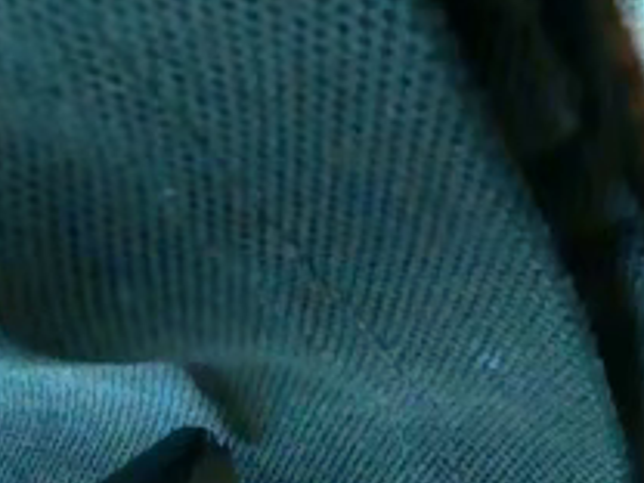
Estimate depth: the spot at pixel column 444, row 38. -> 6.4 centimeters
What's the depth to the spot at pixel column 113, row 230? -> 8.5 centimeters
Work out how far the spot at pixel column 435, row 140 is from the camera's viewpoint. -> 7.0 centimeters
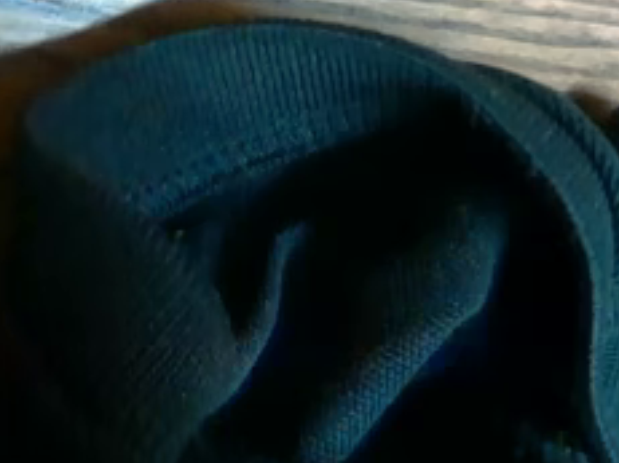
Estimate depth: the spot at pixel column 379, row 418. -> 11.8 centimeters
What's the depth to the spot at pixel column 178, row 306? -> 8.5 centimeters
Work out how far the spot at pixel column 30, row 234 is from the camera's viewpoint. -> 9.1 centimeters
